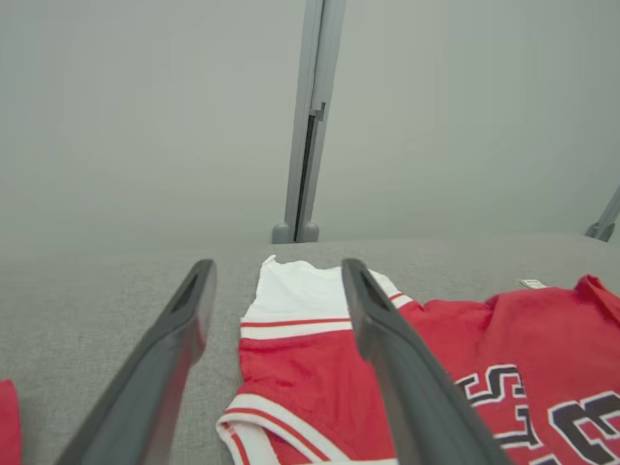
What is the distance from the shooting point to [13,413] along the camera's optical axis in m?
0.145

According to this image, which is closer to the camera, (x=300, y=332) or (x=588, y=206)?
(x=300, y=332)

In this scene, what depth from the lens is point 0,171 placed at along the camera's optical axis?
1.641ft

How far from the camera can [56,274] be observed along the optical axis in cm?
29.3

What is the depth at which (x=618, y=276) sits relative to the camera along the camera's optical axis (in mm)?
443

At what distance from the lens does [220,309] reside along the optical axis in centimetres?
26.8

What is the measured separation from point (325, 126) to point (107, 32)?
15.82 inches

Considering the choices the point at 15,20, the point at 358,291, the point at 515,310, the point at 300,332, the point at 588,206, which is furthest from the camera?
the point at 588,206

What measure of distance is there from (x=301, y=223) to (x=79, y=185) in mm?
454

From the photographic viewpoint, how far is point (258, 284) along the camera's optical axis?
301 millimetres

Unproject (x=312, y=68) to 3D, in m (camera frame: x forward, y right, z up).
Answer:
(0.596, 0.004, 0.301)

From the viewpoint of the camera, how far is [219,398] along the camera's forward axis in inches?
7.58

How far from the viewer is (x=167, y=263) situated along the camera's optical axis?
33.2cm

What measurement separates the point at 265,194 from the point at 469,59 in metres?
0.498

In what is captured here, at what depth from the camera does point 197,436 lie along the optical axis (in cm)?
16.9

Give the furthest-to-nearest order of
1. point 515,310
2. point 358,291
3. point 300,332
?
point 515,310 > point 300,332 > point 358,291

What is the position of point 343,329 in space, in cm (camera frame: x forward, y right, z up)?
(24.9, 2.6, -7.7)

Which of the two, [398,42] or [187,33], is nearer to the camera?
[187,33]

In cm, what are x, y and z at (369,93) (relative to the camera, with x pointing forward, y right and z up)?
(64.7, 11.5, 27.3)

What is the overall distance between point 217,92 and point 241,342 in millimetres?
484

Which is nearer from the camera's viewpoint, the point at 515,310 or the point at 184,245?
the point at 515,310

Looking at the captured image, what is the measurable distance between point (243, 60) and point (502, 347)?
1.827 feet

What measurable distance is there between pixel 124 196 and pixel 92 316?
0.416 meters
